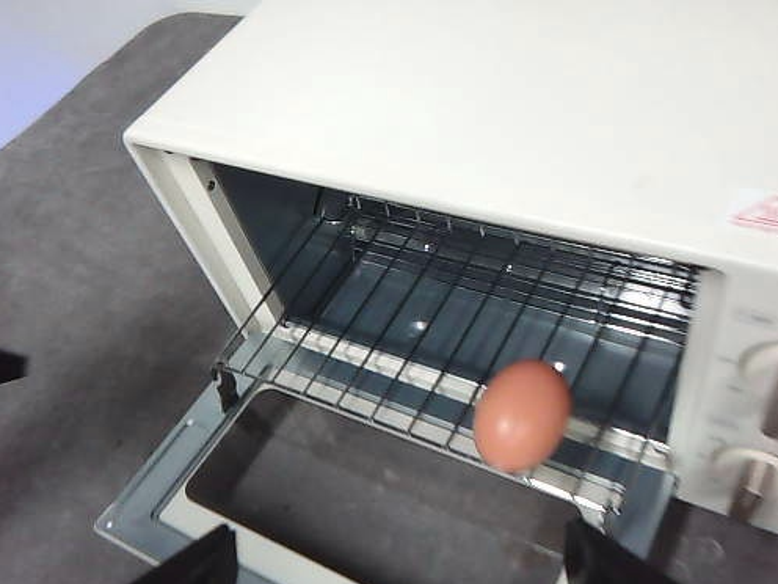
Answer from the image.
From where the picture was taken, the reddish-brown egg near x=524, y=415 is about 34.1 cm away.
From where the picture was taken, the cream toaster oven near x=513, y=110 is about 30.4 cm away.
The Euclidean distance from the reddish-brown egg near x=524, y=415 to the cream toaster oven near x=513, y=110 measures 13.8 cm.
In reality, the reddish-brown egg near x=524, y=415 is 4.8 cm wide.
